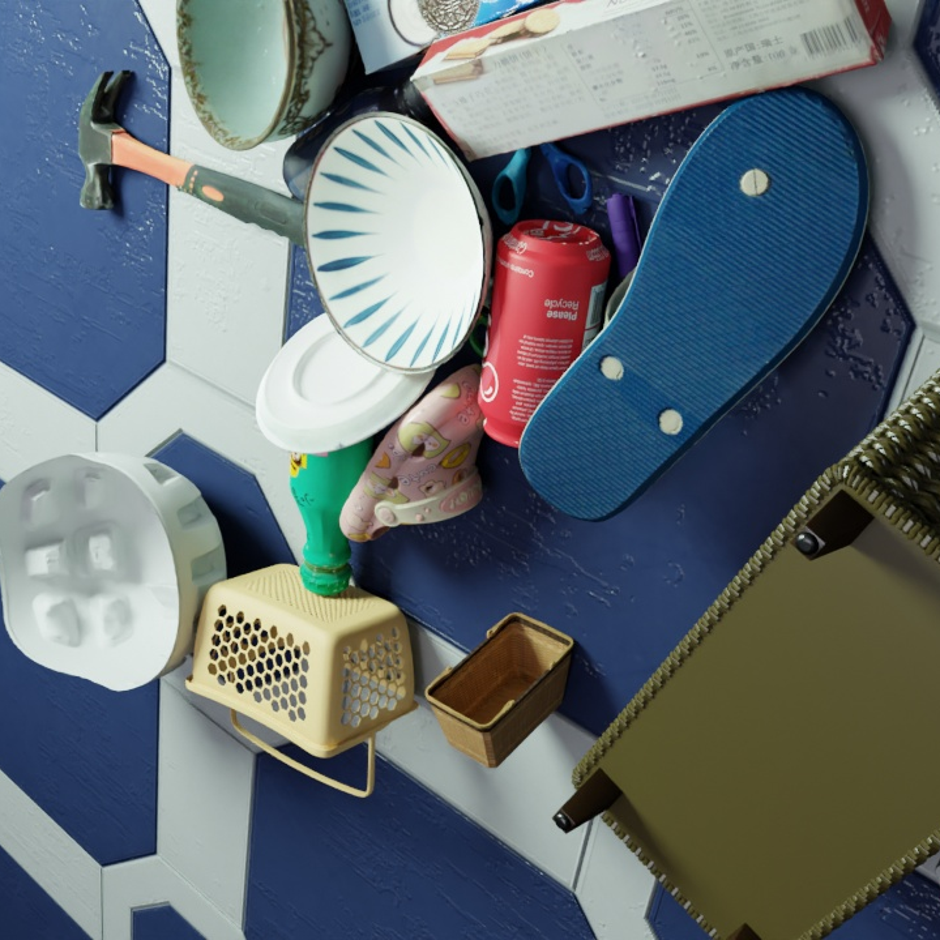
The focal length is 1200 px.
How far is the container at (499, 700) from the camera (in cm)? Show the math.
Endpoints: (449, 744), (562, 632)
True span ≈ 12.1 cm
Span in pixels = √((562 - 449)² + (744 - 632)²) = 159 px
Distance = focal length × true span / span in pixels = 1200 × 12.1 / 159 = 91.3 cm
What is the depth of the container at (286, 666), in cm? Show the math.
Endpoints: (201, 608), (417, 706)
True span ≈ 21.0 cm
Span in pixels = √((417 - 201)² + (706 - 608)²) = 237 px
Distance = focal length × true span / span in pixels = 1200 × 21.0 / 237 = 106.3 cm
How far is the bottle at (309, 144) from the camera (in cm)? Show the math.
Endpoints: (282, 169), (419, 94)
True span ≈ 11.3 cm
Span in pixels = √((419 - 282)² + (169 - 94)²) = 156 px
Distance = focal length × true span / span in pixels = 1200 × 11.3 / 156 = 86.9 cm
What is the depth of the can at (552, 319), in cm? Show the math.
Endpoints: (545, 220), (516, 447)
True span ≈ 15.4 cm
Span in pixels = √((545 - 516)² + (447 - 220)²) = 229 px
Distance = focal length × true span / span in pixels = 1200 × 15.4 / 229 = 80.7 cm
